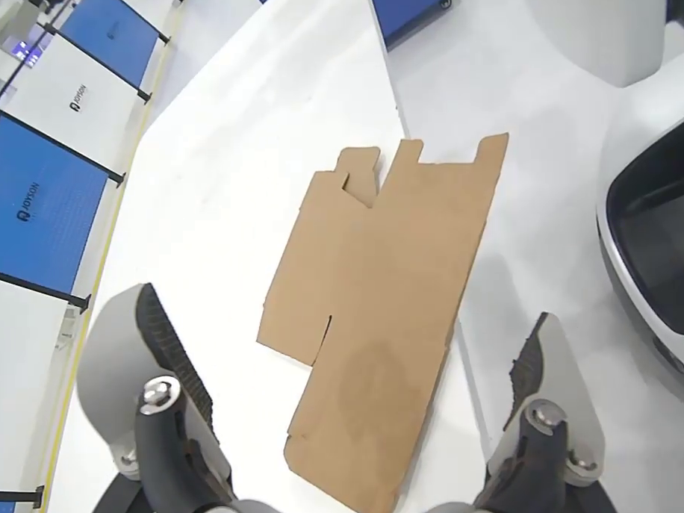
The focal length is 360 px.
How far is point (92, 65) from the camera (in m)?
3.653
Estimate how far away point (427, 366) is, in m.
0.198
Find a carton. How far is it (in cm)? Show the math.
Position in the image: (375, 302)
Opposite edges: (310, 484), (411, 140)
Size in pixels = √((411 − 310)² + (484 − 140)²) = 359 px
True size ≈ 23.9 cm
Depth = focal length × true size ÷ size in pixels = 360 × 23.9 ÷ 359 = 24.0 cm
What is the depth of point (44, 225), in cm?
274.0
